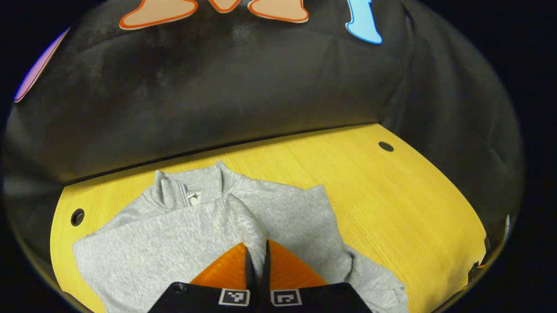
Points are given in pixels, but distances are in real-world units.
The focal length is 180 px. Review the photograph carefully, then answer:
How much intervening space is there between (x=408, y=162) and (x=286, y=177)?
1.225ft

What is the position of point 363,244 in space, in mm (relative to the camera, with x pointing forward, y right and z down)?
(212, 133, 145)

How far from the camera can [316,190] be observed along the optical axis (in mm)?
262

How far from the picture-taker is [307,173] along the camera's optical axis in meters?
0.33

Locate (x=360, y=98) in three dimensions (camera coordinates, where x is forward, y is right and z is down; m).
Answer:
(0.430, 0.231, -0.187)

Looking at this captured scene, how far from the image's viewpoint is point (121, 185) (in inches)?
9.93

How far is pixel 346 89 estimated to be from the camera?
0.38 m

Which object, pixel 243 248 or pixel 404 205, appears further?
pixel 404 205

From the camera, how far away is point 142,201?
0.21 metres

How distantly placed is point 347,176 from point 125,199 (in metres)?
0.44

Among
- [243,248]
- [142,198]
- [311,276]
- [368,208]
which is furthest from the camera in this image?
[368,208]

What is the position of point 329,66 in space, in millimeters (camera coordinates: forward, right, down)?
(310, 110, -213)

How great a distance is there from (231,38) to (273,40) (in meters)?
0.07

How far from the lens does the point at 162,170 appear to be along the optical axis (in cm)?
30.6

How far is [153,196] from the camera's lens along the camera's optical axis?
0.22 m

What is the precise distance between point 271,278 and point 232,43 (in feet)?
1.04

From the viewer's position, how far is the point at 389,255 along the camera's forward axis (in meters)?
0.19

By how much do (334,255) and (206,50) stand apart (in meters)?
0.36

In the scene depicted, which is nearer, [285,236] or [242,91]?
[285,236]

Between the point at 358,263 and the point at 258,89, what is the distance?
33.7cm

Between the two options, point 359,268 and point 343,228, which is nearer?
point 359,268

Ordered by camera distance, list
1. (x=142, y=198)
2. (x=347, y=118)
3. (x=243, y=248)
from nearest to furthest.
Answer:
(x=243, y=248) → (x=142, y=198) → (x=347, y=118)

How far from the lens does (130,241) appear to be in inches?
5.63
